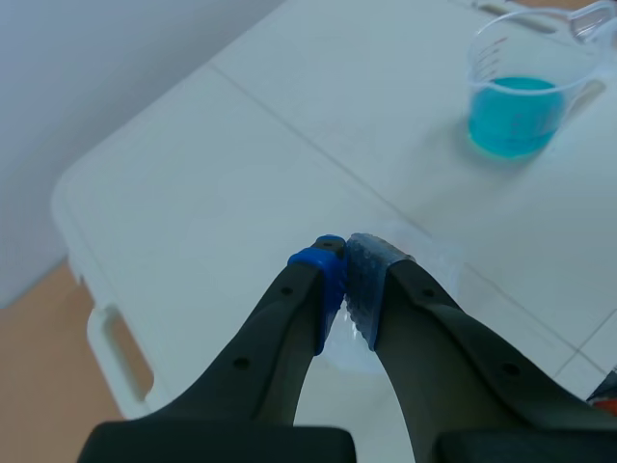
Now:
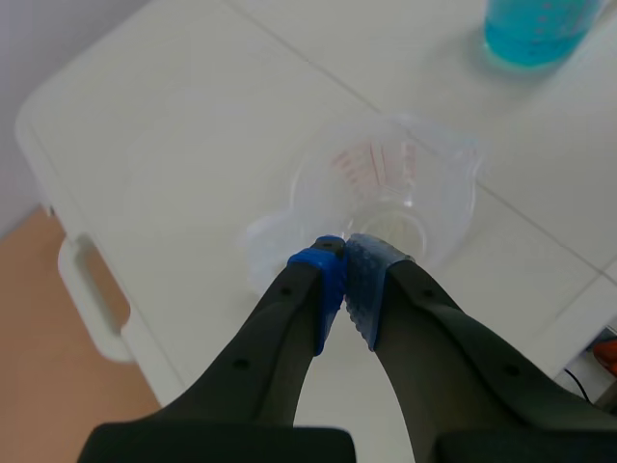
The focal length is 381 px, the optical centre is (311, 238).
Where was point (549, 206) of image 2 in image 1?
[530, 288]
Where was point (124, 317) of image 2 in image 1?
[149, 386]
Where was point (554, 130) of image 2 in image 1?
[533, 216]
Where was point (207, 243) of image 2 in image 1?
[224, 316]
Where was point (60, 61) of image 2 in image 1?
[89, 134]
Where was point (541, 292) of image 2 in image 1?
hidden
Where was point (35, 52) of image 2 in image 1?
[68, 128]
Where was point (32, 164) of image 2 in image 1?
[65, 237]
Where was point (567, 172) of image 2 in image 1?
[545, 255]
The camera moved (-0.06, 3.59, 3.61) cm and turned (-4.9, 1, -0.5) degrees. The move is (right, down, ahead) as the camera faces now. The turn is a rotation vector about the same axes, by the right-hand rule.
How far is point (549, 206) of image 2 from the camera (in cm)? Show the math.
Match in image 1: (530, 288)
Lens distortion: small
Without the rotation = (530, 288) rotated by (4.9, -1, 0.5) degrees = (519, 257)
Parallax in y = 257 - 206 = 51 px
Pixels from centre = 257 - 238 = 19 px
Depth = (focal length * move down - pixels from centre * move ahead) / parallax = (381 * 3.59 - 19 * 3.61) / 51 = (1367.79 - 68.59) / 51 = 1299.2 / 51 = 25.5 cm
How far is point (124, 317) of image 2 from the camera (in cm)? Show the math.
Match in image 1: (149, 386)
Lens distortion: small
Without the rotation = (149, 386) rotated by (4.9, -1, 0.5) degrees = (145, 349)
Parallax in y = 349 - 317 = 32 px
Pixels from centre = 349 - 238 = 111 px
Depth = (focal length * move down - pixels from centre * move ahead) / parallax = (381 * 3.59 - 111 * 3.61) / 32 = (1367.79 - 400.71) / 32 = 967.08 / 32 = 30.2 cm
